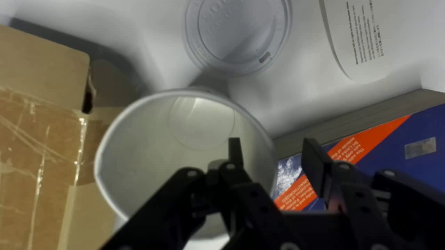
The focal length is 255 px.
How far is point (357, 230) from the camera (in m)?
0.08
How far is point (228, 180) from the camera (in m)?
0.11
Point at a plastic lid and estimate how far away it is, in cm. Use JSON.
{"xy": [236, 35], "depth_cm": 21.0}
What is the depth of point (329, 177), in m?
0.13
